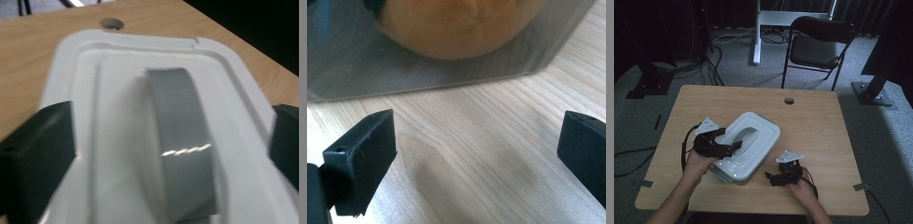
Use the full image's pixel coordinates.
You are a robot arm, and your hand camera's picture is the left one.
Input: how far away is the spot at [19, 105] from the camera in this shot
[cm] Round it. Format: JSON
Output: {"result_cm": 31}
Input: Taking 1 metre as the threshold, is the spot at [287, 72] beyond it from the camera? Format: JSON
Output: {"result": false}
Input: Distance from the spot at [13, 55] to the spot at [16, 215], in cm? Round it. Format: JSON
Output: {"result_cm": 37}
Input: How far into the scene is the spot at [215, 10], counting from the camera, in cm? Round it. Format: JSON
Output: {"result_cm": 124}
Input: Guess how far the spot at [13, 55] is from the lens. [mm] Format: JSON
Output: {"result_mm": 371}
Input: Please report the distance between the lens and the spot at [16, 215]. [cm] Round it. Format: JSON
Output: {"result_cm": 7}
